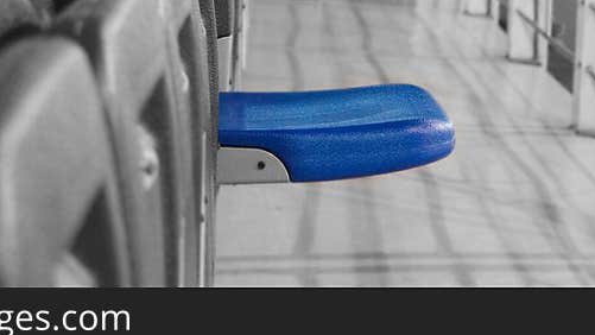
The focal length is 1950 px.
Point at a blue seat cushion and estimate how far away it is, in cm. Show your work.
Location: (339, 128)
Opposite edges: (217, 124), (453, 133)
Apparent size = sqrt((453 - 217)**2 + (133 - 124)**2) = 236 px
Actual size ~ 38.6 cm
Distance from the camera = focal length * actual size / apparent size = 1950 * 38.6 / 236 = 318.9 cm
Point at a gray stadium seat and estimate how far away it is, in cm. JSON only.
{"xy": [194, 62], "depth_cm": 236.7}
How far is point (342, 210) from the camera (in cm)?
416.3
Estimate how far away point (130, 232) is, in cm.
192.9
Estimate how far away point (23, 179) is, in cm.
176.2
